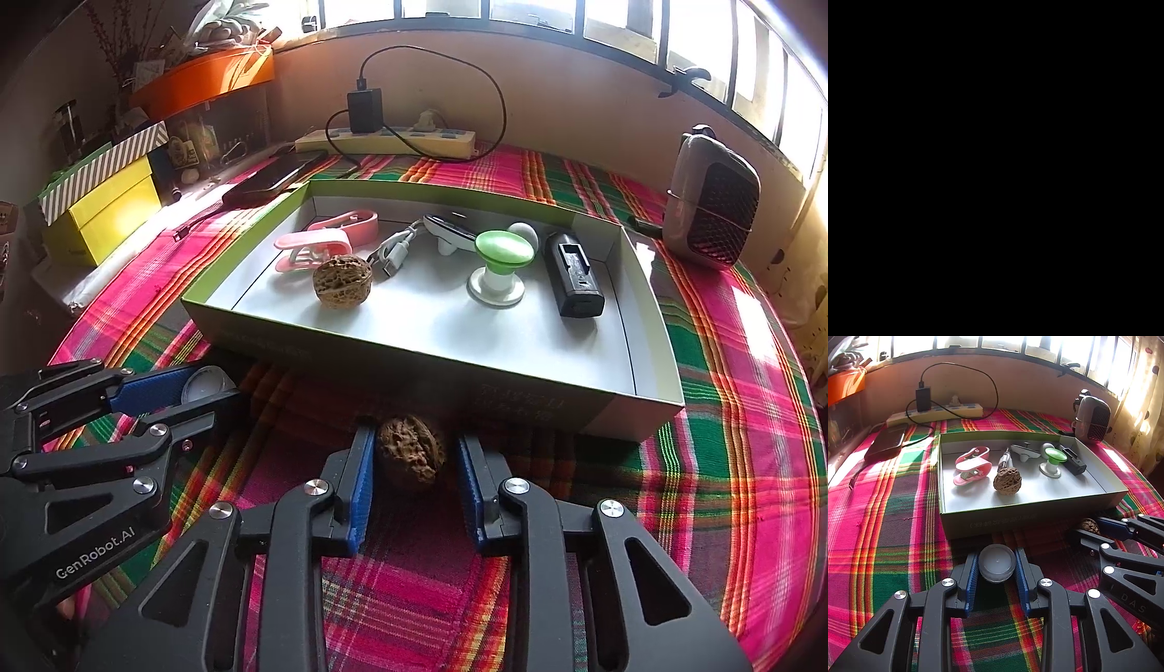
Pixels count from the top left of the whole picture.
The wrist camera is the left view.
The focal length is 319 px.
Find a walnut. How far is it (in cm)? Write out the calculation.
Pixel: (411, 455)
Endpoints: (380, 464), (441, 441)
Apparent size = √((441 - 380)² + (464 - 441)²) = 65 px
Physical size ≈ 2.2 cm
Depth = focal length · physical size / apparent size = 319 · 2.2 / 65 = 10.8 cm
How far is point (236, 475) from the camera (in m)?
0.115
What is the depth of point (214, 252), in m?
0.229
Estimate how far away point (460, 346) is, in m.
0.157
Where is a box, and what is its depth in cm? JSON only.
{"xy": [517, 383], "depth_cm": 10.7}
